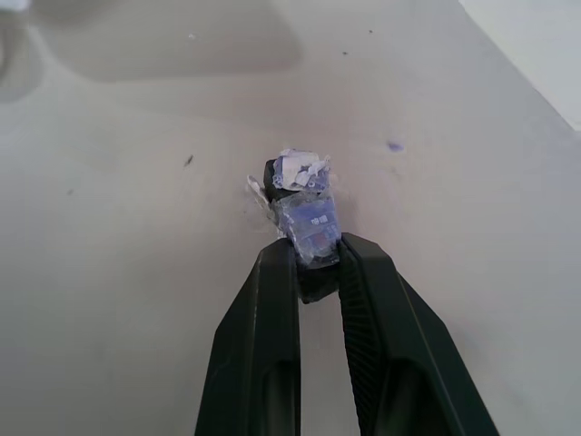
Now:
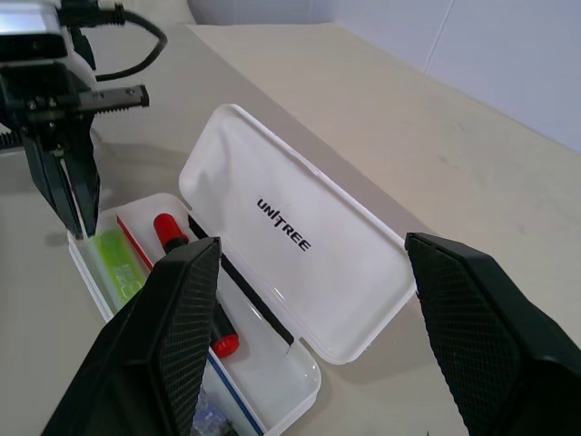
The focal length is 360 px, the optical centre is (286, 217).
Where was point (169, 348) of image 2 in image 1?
on the gripper
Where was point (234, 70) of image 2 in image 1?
out of view
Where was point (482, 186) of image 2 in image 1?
out of view
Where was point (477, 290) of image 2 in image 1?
on the gripper
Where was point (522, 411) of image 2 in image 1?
on the gripper
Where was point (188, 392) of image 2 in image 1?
on the gripper
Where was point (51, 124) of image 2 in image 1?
out of view
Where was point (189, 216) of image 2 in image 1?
out of view
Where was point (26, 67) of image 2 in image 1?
out of view
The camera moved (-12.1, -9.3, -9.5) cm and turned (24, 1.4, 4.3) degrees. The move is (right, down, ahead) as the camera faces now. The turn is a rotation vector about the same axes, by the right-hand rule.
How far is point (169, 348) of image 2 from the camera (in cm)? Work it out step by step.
Match in image 1: it moves with the camera, so can't triangulate
Depth by eye ≈ 6.3 cm
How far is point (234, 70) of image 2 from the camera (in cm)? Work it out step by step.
Match in image 1: out of view, so can't triangulate
Depth by eye ≈ 53.9 cm
